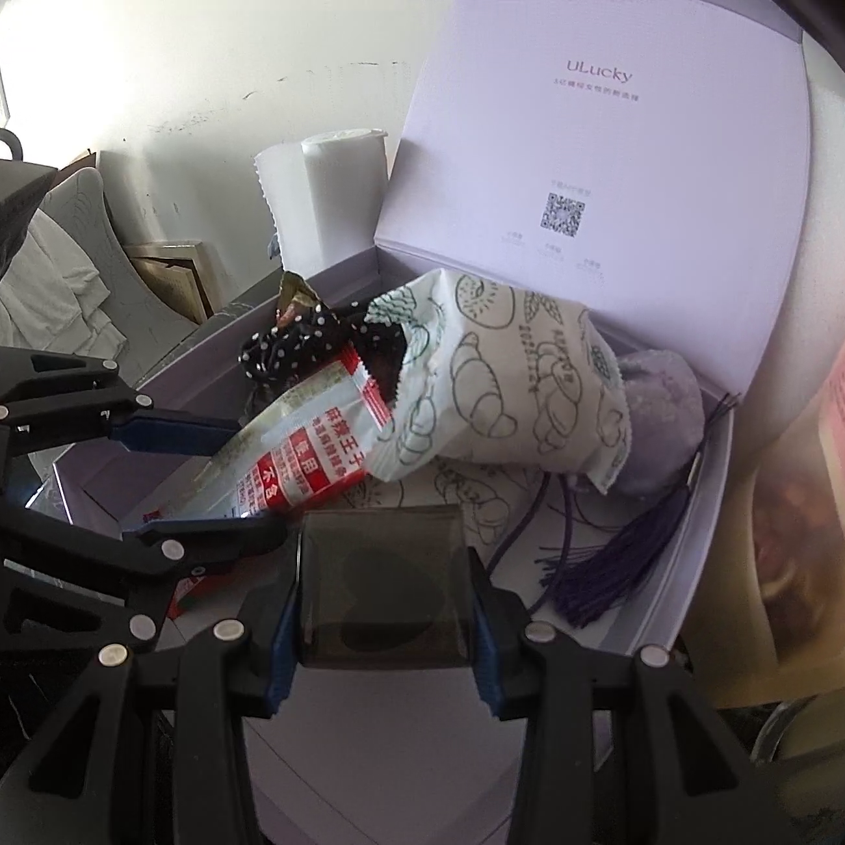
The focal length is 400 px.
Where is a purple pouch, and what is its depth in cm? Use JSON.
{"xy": [664, 416], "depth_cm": 12.9}
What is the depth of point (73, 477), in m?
0.151
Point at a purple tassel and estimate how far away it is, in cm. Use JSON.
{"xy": [599, 572], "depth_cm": 14.5}
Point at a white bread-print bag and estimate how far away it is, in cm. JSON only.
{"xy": [515, 397], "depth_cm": 10.6}
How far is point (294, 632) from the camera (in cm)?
8.8
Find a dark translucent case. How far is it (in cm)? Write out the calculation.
Position in the image: (385, 585)
Edge pixels: (299, 587), (472, 587)
Apparent size = 472 - 299 = 173 px
Physical size ~ 4.3 cm
Distance = focal length * physical size / apparent size = 400 * 4.3 / 173 = 9.9 cm
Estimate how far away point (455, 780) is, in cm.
10.6
